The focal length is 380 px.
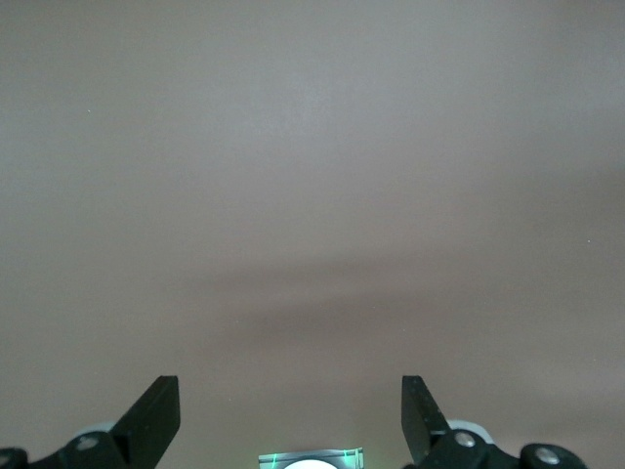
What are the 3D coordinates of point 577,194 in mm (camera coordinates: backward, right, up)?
(-619, 433, 72)

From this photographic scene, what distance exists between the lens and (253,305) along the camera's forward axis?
25.59 inches

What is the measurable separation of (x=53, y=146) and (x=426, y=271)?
63.9 cm

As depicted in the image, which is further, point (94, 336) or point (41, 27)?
point (94, 336)

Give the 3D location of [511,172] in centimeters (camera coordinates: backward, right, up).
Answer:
(-61.2, 31.8, 10.8)

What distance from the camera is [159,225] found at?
0.622m

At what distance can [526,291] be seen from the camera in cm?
65.0

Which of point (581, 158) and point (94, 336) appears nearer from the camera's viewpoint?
point (581, 158)

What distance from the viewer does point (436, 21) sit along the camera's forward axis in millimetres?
567

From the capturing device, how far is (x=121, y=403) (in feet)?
2.238

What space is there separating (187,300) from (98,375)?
0.222m

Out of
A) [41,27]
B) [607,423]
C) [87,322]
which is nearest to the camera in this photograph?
[41,27]

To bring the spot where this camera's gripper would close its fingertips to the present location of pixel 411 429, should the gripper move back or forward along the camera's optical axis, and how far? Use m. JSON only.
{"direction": "back", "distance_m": 0.029}

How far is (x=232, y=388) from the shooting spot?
67.9 centimetres

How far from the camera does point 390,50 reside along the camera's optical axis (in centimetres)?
57.5

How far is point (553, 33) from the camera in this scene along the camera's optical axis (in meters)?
0.572

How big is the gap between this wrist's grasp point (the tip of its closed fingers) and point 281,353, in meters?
0.524

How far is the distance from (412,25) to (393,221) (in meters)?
0.299

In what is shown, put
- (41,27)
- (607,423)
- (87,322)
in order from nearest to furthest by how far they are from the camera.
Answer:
1. (41,27)
2. (87,322)
3. (607,423)

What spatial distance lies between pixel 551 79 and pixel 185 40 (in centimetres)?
56.8

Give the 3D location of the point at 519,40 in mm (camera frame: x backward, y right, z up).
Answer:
(-574, 311, 303)

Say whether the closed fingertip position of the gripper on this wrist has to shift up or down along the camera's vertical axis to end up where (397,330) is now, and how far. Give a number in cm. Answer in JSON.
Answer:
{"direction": "down", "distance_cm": 9.8}

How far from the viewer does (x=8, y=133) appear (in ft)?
1.943

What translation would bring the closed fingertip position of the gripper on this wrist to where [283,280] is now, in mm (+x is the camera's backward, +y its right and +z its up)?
(-478, -44, -9)

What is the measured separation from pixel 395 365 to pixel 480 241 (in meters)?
0.263

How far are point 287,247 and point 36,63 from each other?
476 mm

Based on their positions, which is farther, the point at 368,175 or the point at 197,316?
the point at 197,316
